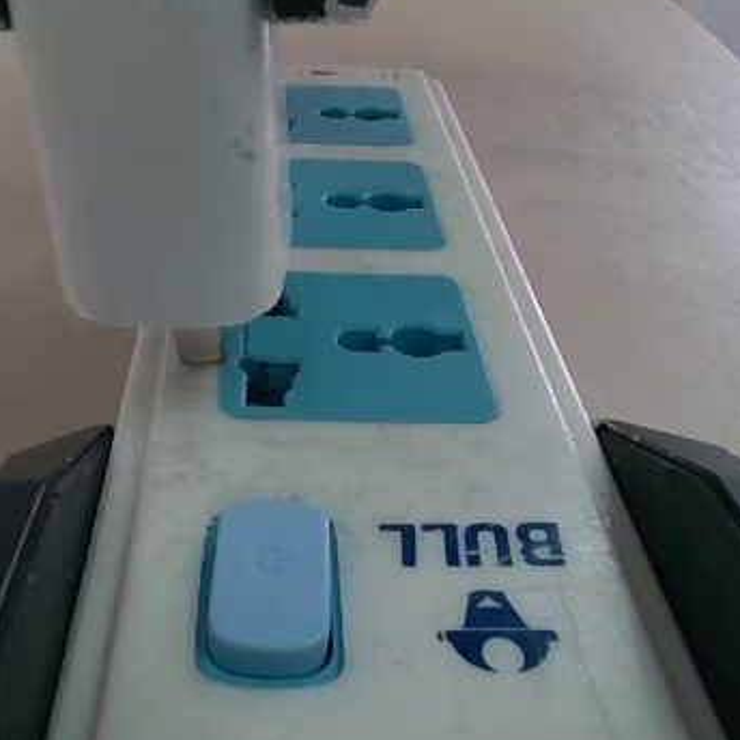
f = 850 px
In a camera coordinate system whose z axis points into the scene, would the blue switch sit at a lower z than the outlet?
Yes.
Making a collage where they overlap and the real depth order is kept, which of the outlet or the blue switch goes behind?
The outlet.
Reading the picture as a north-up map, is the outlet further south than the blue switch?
No.
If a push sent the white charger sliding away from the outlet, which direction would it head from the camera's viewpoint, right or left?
Left.
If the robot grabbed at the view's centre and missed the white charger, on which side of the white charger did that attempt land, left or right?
Right.
